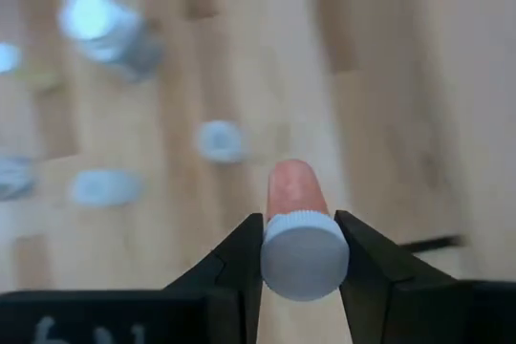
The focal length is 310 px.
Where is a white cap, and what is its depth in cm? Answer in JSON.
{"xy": [305, 247], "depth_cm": 8.4}
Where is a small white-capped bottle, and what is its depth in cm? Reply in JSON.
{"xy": [110, 32], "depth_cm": 24.2}
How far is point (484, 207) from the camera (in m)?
0.294
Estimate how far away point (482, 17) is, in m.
0.303
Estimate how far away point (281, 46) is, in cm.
31.4
